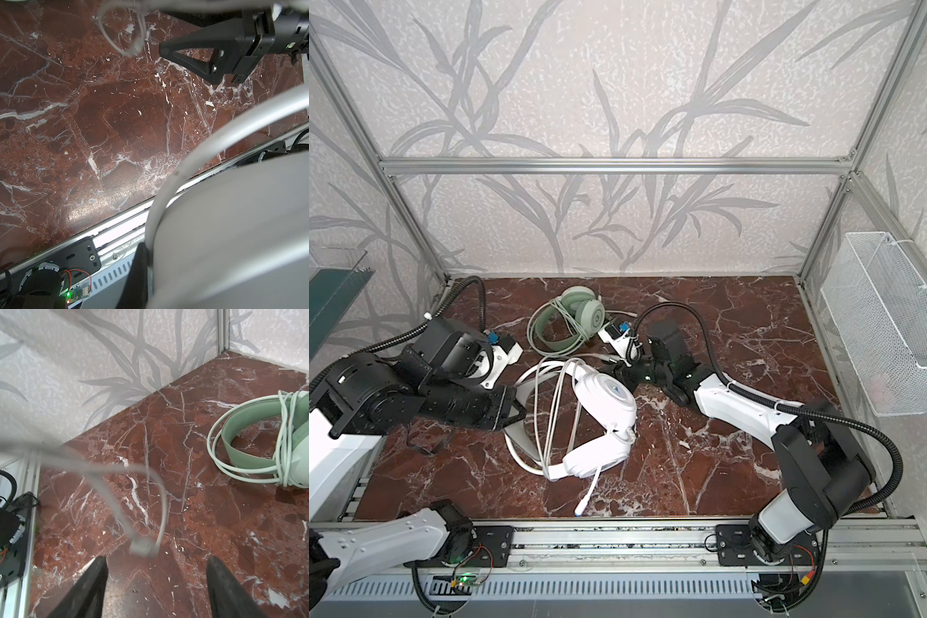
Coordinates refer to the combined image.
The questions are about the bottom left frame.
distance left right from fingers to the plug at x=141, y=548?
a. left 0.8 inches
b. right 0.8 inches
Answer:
a.
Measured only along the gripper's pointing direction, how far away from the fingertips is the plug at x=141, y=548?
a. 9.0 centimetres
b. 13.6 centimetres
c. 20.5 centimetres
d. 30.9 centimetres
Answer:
b.
